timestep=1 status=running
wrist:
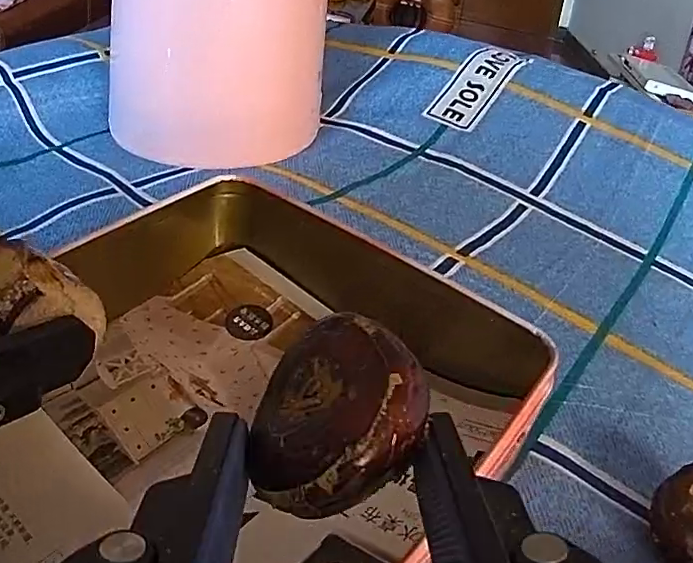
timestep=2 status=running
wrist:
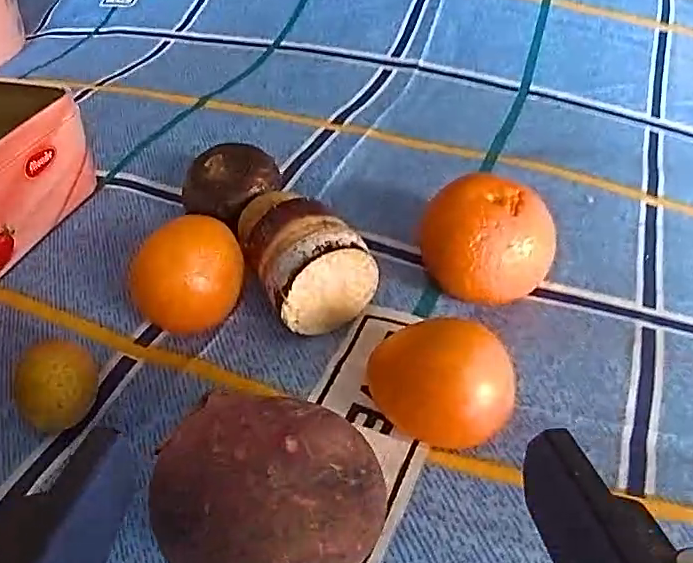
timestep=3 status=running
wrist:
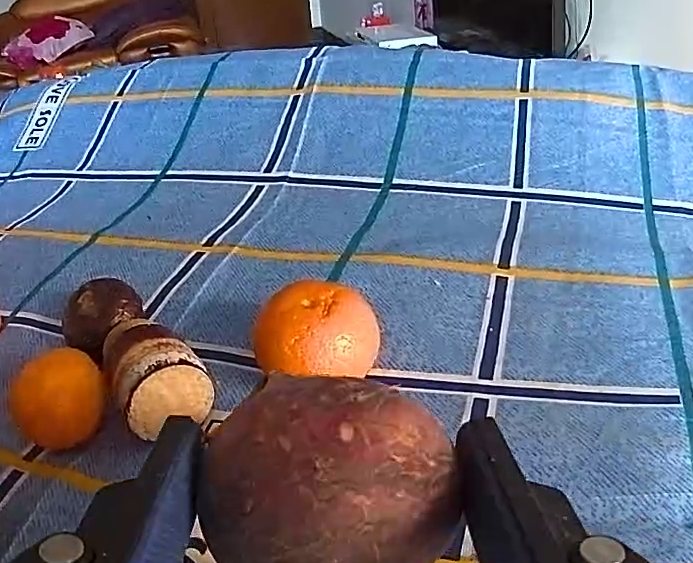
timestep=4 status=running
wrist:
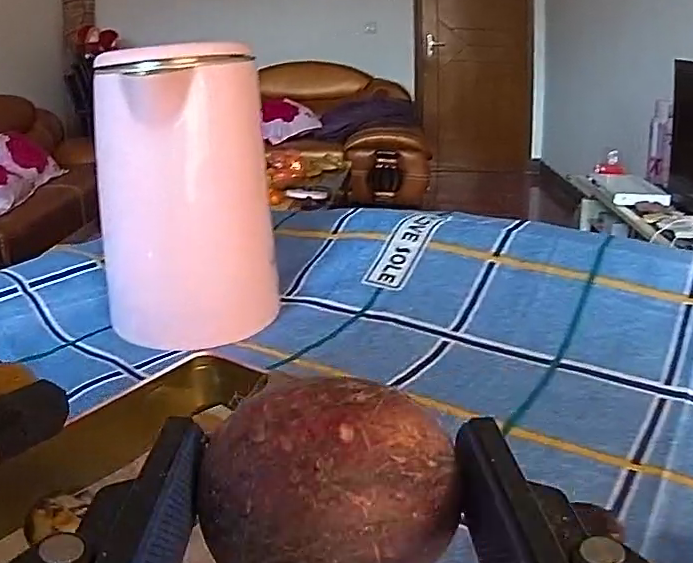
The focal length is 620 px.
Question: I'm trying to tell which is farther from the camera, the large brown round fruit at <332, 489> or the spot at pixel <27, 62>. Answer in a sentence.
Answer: Of the large brown round fruit at <332, 489> and the spot at pixel <27, 62>, the one farther from the camera is the spot at pixel <27, 62>.

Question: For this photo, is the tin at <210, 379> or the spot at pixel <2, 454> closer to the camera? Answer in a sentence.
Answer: In this photo, of the tin at <210, 379> and the spot at pixel <2, 454>, the one closer to the camera is the spot at pixel <2, 454>.

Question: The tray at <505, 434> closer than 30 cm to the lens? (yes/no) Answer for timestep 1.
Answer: yes

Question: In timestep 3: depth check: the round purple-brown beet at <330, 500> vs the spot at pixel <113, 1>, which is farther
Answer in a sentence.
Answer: Comparing how far the round purple-brown beet at <330, 500> and the spot at pixel <113, 1> are from the camera, the farther is the spot at pixel <113, 1>.

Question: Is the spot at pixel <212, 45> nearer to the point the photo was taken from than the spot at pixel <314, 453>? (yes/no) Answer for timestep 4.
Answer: no

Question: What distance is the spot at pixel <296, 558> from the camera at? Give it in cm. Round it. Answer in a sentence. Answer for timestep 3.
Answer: Measured from the camera, the spot at pixel <296, 558> is 9 cm away.

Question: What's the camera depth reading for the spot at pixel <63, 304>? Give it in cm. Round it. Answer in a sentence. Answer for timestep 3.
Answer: The spot at pixel <63, 304> is at a depth of 29 cm.

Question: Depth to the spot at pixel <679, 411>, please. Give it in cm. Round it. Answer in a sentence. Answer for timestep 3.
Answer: From the lens, the spot at pixel <679, 411> is about 20 cm away.

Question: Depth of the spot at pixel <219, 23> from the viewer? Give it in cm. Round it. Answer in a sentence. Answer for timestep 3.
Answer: The z-distance from the camera to the spot at pixel <219, 23> is 411 cm.

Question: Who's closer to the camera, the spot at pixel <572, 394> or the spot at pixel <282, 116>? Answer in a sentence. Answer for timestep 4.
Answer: In the comparison between the spot at pixel <572, 394> and the spot at pixel <282, 116>, the closer to the camera is the spot at pixel <572, 394>.

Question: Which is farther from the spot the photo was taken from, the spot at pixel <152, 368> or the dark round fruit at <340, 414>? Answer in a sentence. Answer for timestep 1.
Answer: For the spot at pixel <152, 368> versus the dark round fruit at <340, 414>, the deeper object is the spot at pixel <152, 368>.

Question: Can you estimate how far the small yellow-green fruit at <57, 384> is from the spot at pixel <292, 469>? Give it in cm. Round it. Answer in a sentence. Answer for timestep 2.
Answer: Measured in 3D, the distance from the spot at pixel <292, 469> to the small yellow-green fruit at <57, 384> is 8 cm.

